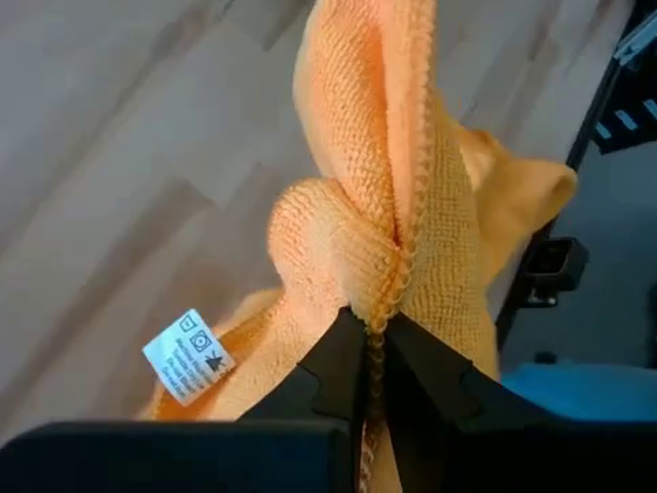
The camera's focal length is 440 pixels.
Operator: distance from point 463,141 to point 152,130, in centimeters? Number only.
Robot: 25.3
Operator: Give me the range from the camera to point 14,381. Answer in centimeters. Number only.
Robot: 28.3
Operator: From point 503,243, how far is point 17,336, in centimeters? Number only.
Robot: 39.2
